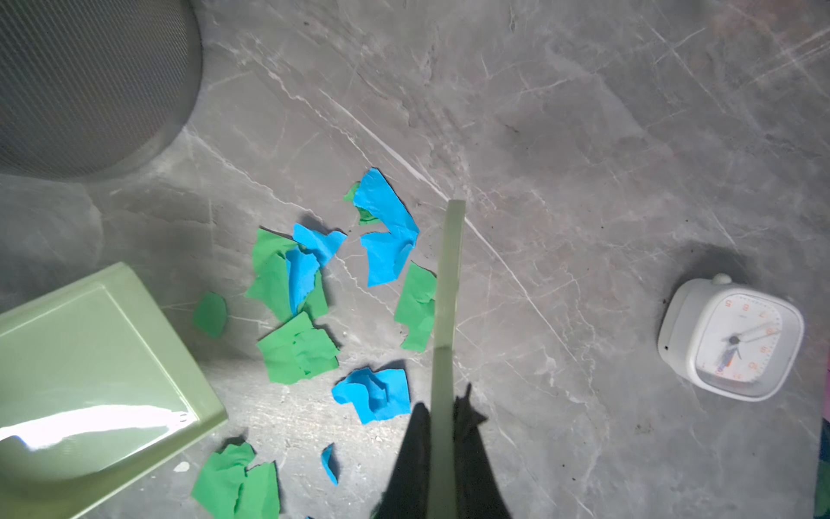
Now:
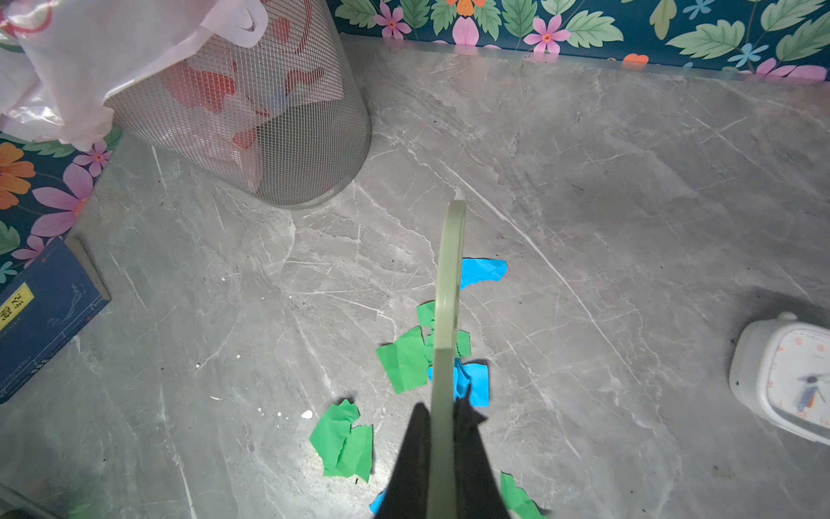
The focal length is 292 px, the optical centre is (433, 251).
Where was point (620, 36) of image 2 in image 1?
out of view
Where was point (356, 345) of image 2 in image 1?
[237, 371]
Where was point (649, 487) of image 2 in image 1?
[579, 457]
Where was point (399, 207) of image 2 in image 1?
[269, 168]
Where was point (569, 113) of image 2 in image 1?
[501, 15]
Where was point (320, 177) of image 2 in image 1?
[110, 126]
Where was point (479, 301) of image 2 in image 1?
[396, 292]
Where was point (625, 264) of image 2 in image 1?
[564, 227]
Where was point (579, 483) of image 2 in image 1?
[513, 469]
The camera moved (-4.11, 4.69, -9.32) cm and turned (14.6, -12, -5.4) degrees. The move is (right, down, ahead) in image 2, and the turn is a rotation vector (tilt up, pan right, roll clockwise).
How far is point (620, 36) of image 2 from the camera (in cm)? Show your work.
Same point in image 1: out of view, so can't triangulate
Depth ≈ 40.2 cm
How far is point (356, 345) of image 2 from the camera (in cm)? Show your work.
Same point in image 1: (237, 371)
Lens distortion: small
With the camera's turn undone = (237, 371) rotated by (-14.6, 12, 5.4) degrees = (283, 431)
Shift in y = 431 − 345 = 86 px
Pixels from centre = 431 − 251 = 180 px
Depth = (focal length × move down − pixels from centre × move ahead) ÷ shift = (292 × 4.69 − 180 × (-9.32)) ÷ 86 = (1369.48 − (-1677.6)) ÷ 86 = 3047.08 ÷ 86 = 35.4 cm
